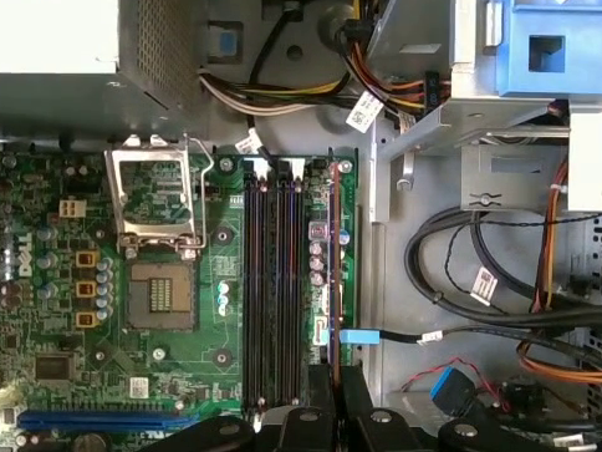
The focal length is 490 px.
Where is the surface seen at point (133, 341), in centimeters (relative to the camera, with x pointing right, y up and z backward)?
(-10.3, -7.1, -30.2)

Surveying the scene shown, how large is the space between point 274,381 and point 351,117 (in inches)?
6.39

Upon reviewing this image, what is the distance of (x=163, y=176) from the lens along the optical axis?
0.977 ft

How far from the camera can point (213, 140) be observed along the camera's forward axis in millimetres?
308

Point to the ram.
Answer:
(333, 262)

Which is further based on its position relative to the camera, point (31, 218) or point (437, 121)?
point (31, 218)

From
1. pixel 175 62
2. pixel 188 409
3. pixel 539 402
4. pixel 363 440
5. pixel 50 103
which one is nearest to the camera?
pixel 363 440

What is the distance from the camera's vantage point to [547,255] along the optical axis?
0.251 meters

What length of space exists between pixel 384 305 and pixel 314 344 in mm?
53

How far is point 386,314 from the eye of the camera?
1.036ft

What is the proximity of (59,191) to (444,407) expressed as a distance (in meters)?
0.258

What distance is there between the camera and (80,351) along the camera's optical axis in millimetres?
302

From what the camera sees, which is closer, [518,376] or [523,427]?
[523,427]

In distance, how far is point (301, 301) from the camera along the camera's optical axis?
29.6 centimetres

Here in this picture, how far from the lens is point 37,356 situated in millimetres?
300

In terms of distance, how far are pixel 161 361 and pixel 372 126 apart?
197 mm

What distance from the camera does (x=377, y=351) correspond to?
1.038ft

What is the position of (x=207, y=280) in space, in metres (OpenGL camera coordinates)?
(-0.057, -0.034, -0.301)
